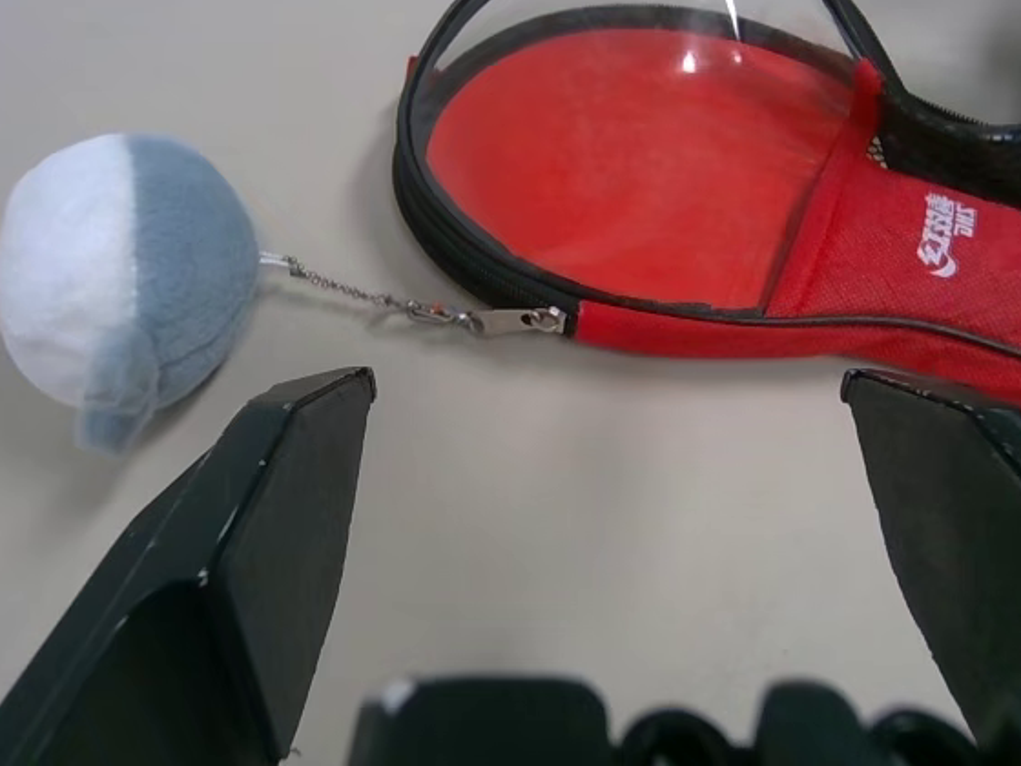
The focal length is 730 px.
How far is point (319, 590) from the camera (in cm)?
7.9
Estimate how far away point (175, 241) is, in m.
0.167
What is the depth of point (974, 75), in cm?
27.5
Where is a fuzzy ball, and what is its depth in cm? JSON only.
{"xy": [124, 254], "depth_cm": 15.9}
